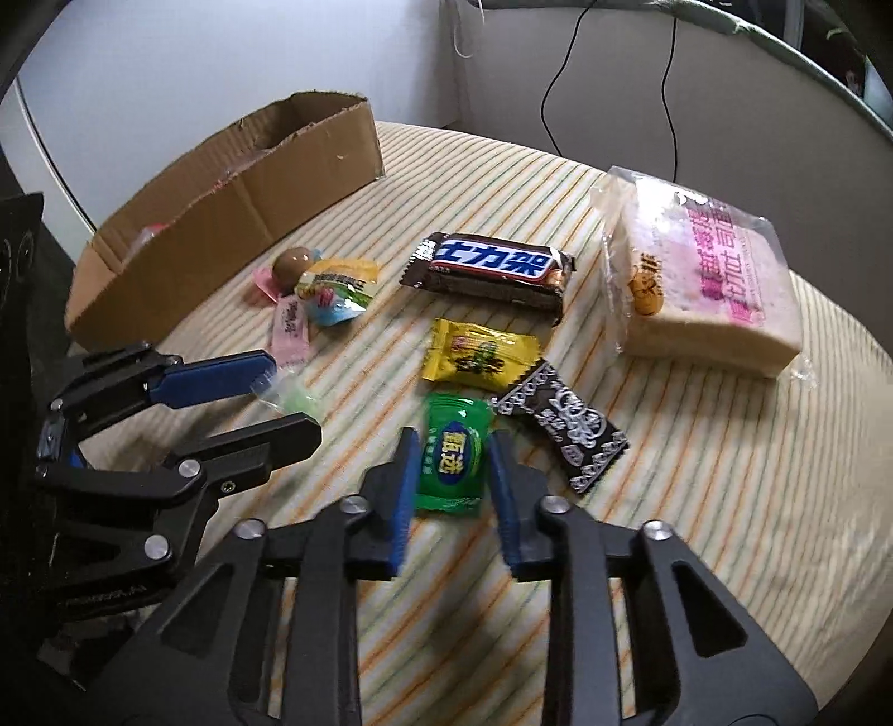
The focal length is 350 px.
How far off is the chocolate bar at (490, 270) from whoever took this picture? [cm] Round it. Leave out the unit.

14

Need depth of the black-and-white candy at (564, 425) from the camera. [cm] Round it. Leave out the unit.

12

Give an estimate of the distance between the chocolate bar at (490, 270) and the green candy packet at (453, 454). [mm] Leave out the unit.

78

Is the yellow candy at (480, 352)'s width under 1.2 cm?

nope

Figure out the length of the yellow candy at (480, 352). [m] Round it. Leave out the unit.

0.05

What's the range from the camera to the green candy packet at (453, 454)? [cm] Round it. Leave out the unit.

12

